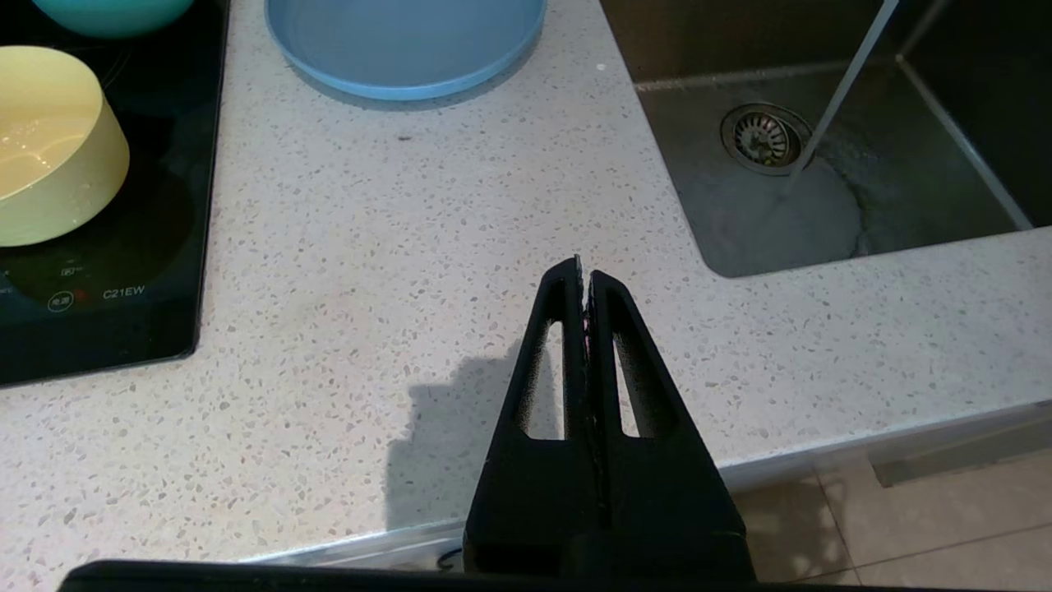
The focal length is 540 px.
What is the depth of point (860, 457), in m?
0.301
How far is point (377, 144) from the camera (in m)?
0.345
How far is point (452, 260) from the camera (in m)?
0.310
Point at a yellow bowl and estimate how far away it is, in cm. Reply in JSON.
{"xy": [53, 126], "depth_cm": 31.9}
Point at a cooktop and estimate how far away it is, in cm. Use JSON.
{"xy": [100, 286], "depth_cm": 29.0}
